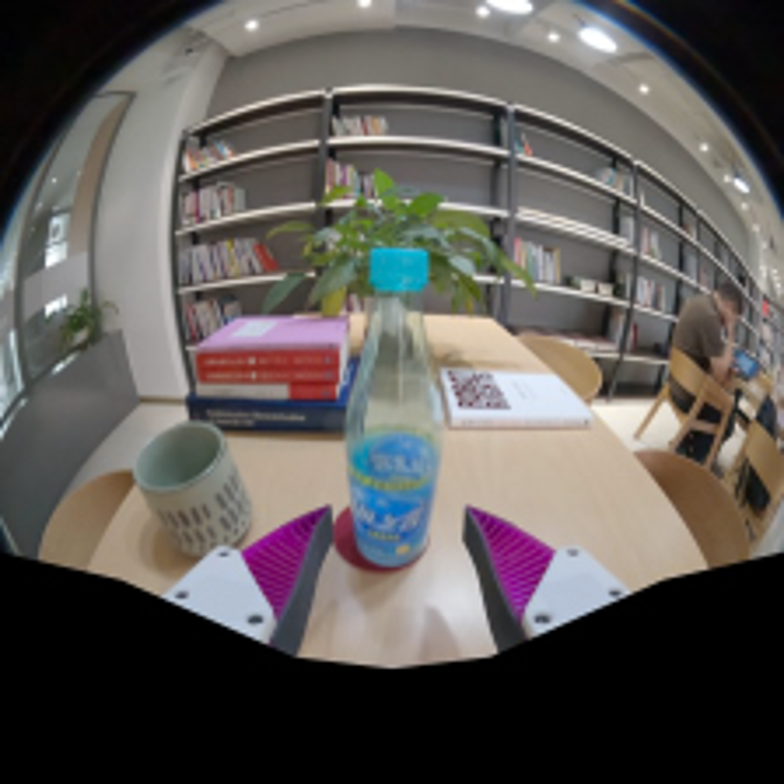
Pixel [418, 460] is 12 cm above the work surface.
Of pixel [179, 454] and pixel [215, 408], pixel [179, 454] is higher.
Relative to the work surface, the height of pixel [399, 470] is 12 cm.
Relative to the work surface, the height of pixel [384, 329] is 19 cm.
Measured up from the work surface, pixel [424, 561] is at 0 cm.
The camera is 23 cm above the work surface.
